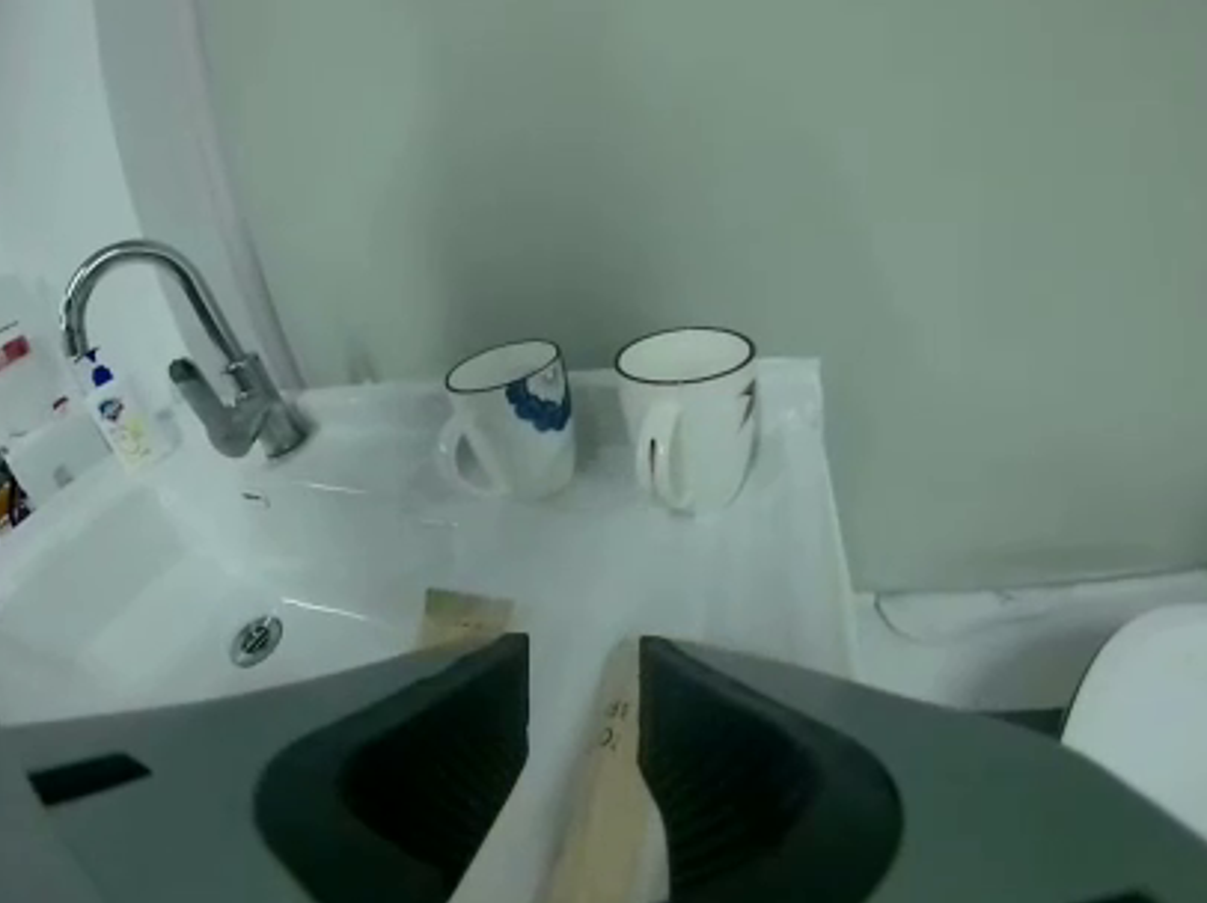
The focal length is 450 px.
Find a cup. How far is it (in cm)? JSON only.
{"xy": [691, 384], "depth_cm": 21.2}
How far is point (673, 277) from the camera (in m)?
0.418
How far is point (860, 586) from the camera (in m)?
0.512
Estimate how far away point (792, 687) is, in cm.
7.6
